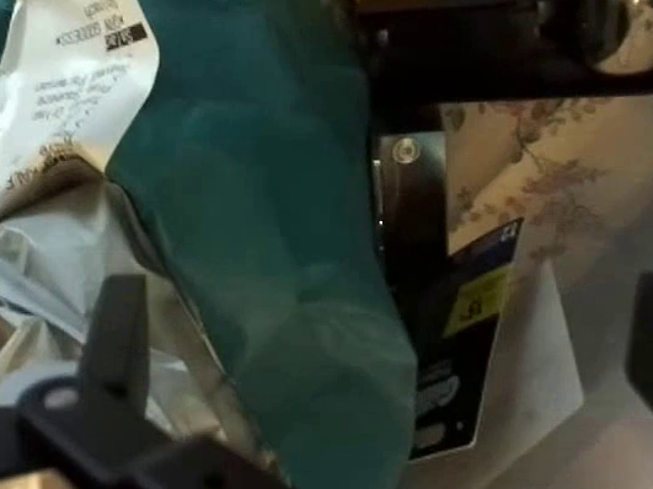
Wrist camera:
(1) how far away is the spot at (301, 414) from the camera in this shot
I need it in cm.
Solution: 33.7 centimeters
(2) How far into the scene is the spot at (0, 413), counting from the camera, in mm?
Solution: 117 millimeters
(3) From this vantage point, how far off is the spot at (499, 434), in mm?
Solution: 472 millimeters
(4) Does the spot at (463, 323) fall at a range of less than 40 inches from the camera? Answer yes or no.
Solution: Yes
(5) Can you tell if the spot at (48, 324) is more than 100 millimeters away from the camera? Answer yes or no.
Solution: Yes
